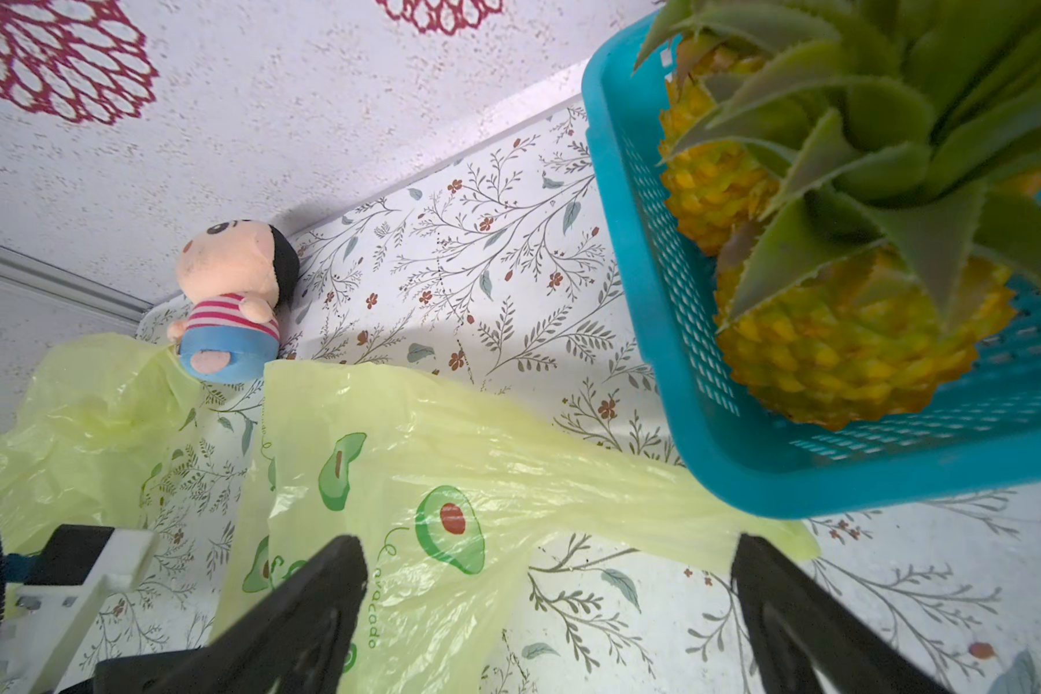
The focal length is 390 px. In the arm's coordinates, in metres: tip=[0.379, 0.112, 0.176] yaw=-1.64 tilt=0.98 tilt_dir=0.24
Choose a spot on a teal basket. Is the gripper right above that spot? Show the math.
Teal basket: at (804, 475)
Going straight down, the gripper lands at: (667, 550)
Offset right in the picture ≈ 0.066 m
Offset up in the picture ≈ 0.024 m
Picture right, in the arm's axes = (cos(yaw), sin(yaw)) = (cos(-1.64), sin(-1.64)) = (-0.069, -0.998)
Picture up, in the arm's axes = (-sin(yaw), cos(yaw)) = (0.998, -0.069)
Move = offset right × picture right + offset up × picture up = 0.066 × (-0.069, -0.998) + 0.024 × (0.998, -0.069) = (0.019, -0.068) m
New position = tip + move = (0.379, 0.112) + (0.019, -0.068) = (0.398, 0.044) m
Distance to move = √(0.019² + (-0.068)²) = 0.071 m
Lined up (within 0.02 m)? 0.071 ≥ 0.02, so no
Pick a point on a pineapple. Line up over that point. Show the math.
Pineapple: at (865, 126)
Going straight down, the gripper lands at: (667, 550)
Offset right in the picture ≈ 0.084 m
Offset up in the picture ≈ 0.084 m
Picture right, in the arm's axes = (cos(yaw), sin(yaw)) = (cos(-1.64), sin(-1.64)) = (-0.069, -0.998)
Picture up, in the arm's axes = (-sin(yaw), cos(yaw)) = (0.998, -0.069)
Move = offset right × picture right + offset up × picture up = 0.084 × (-0.069, -0.998) + 0.084 × (0.998, -0.069) = (0.078, -0.090) m
New position = tip + move = (0.379, 0.112) + (0.078, -0.090) = (0.457, 0.022) m
Distance to move = √(0.078² + (-0.090)²) = 0.119 m
Lined up before the move (within 0.02 m)? 0.119 ≥ 0.02, so no
